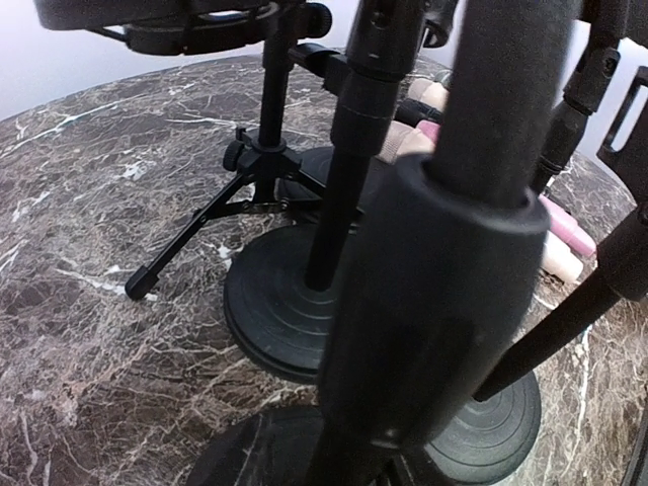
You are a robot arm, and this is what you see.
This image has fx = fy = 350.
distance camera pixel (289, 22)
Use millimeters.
154 millimeters.

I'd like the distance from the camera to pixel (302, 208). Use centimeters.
25.4 centimeters.

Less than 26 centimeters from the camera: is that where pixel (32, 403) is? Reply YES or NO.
YES.

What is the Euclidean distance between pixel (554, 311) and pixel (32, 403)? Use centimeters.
26.7 centimeters.

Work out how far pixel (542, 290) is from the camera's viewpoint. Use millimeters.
260 millimeters.

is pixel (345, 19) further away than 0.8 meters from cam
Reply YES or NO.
NO.

